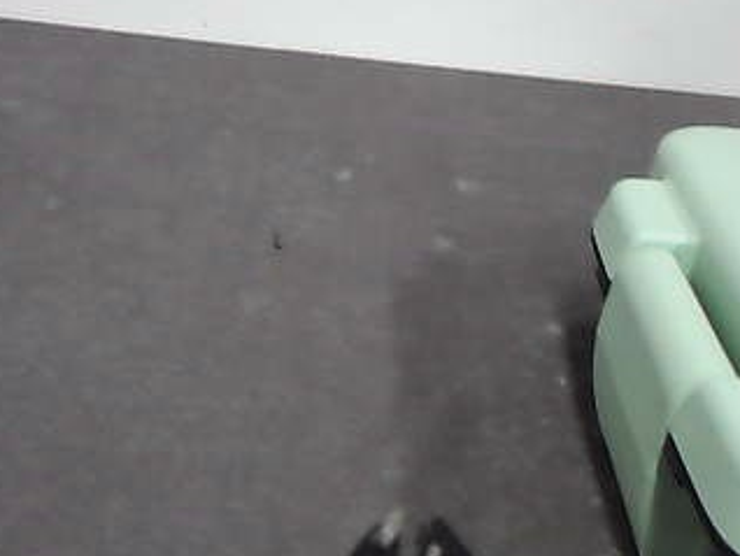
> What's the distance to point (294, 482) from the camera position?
13.0 inches
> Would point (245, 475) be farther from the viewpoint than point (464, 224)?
No
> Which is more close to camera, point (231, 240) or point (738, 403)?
Point (738, 403)
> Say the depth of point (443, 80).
27.1 inches
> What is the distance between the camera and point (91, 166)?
20.4 inches
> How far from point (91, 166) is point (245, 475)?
9.5 inches
